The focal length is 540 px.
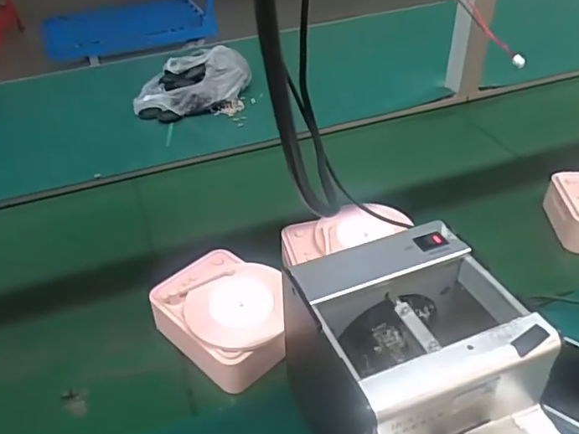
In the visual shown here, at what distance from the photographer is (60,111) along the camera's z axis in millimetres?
867

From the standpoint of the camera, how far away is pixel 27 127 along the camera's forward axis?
84.0 cm

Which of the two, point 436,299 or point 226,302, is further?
point 226,302

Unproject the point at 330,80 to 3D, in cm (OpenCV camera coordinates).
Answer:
(6.6, -21.9, 87.4)

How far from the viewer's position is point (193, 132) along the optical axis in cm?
81.8

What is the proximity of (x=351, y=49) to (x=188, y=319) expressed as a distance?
0.559 m

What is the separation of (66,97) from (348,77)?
1.553 feet

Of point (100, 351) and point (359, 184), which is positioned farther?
point (359, 184)

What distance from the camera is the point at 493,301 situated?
0.362 meters

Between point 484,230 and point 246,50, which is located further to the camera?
point 246,50

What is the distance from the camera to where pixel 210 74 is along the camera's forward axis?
33.97 inches

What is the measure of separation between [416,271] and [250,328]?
0.171 m

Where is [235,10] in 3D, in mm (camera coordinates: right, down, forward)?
(-255, -962, 2505)

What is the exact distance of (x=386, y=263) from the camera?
1.218 feet

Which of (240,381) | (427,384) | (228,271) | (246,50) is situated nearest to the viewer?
(427,384)

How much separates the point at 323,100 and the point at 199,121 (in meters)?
0.205

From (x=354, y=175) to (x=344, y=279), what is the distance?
496mm

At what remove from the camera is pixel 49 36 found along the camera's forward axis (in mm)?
2206

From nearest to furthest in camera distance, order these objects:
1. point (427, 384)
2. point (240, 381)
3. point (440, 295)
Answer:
point (427, 384) → point (440, 295) → point (240, 381)

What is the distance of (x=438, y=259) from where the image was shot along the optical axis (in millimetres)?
374

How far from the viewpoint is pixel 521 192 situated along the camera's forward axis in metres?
0.780

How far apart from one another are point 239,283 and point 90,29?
221.8 cm

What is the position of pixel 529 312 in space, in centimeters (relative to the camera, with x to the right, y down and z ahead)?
(14.6, 5.9, 33.7)
